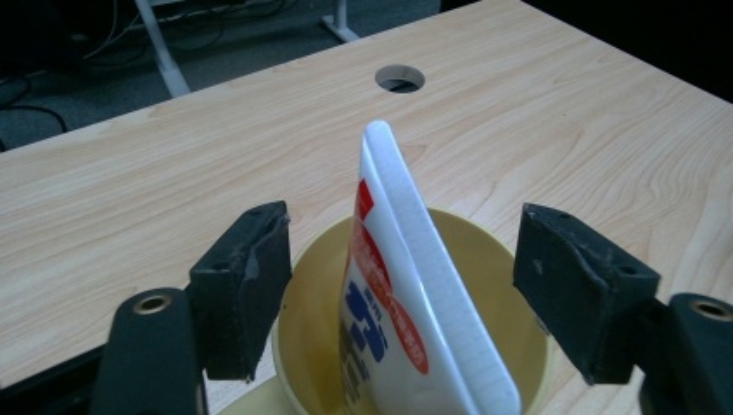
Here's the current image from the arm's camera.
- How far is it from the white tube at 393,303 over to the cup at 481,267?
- 9.7 centimetres
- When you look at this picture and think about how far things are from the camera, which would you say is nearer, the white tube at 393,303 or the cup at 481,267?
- the white tube
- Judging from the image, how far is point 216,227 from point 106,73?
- 153.0 centimetres
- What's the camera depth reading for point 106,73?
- 139.8 centimetres
